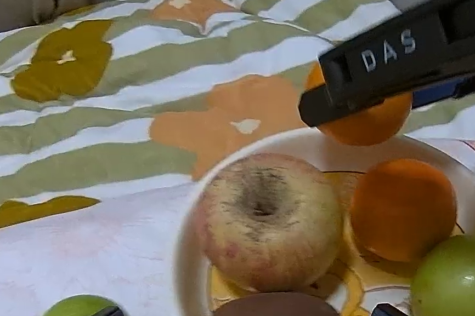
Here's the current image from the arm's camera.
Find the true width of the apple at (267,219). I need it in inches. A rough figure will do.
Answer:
3 inches
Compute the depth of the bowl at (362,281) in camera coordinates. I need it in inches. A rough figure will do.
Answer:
9 inches
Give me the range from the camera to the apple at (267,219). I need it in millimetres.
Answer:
183 millimetres
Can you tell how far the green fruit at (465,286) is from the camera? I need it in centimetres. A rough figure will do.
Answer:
17 centimetres
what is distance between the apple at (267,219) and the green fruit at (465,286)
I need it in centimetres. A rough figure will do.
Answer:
10 centimetres
